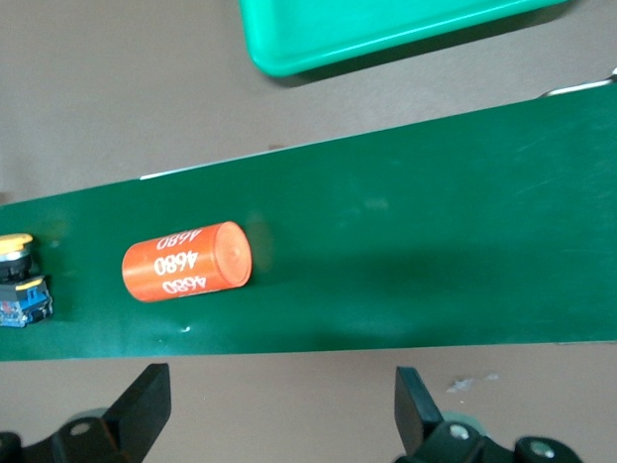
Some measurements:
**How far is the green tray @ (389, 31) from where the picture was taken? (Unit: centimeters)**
around 29.1 centimeters

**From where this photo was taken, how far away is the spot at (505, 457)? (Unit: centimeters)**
around 9.9 centimeters

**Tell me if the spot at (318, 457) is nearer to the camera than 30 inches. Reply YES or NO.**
YES

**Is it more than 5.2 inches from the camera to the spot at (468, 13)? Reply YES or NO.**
YES

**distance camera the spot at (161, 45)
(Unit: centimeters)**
around 36.0 centimeters

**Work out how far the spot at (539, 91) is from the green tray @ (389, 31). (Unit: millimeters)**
around 120 millimeters

